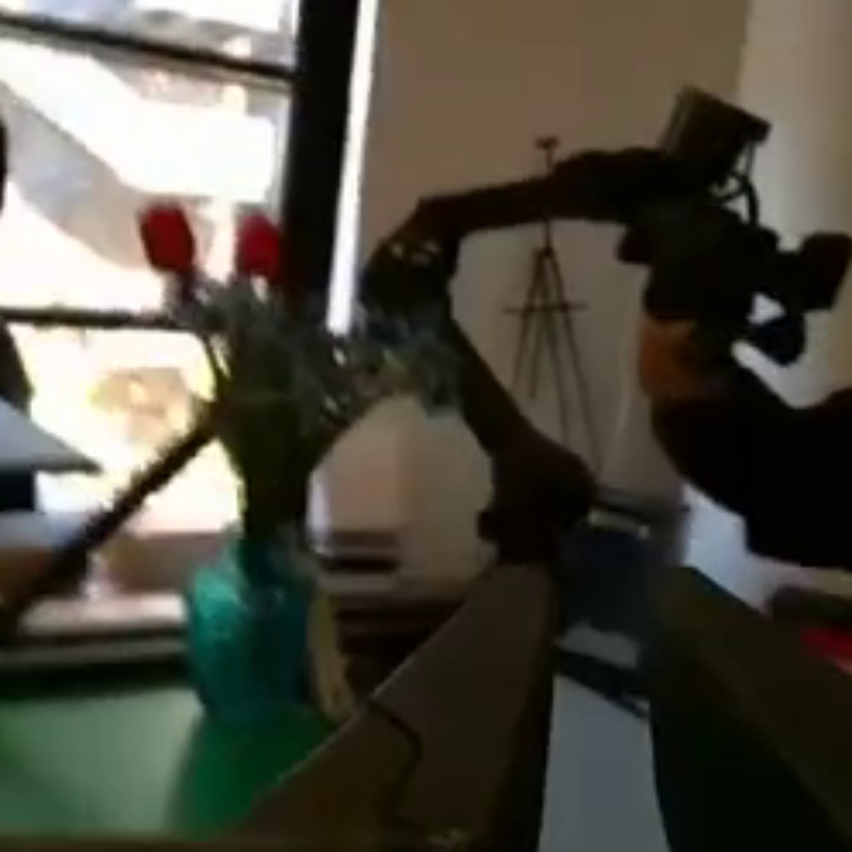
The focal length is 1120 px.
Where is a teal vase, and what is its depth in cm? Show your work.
Position in the image: (245, 596)
Edge pixels: (249, 537), (249, 719)
Apparent span = 719 - 537 = 182 px
Physical span ≈ 12.2 cm
Distance = focal length × physical span / apparent span = 1120 × 12.2 / 182 = 75.1 cm
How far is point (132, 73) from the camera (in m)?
3.538
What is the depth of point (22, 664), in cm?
77.0
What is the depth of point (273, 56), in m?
3.752
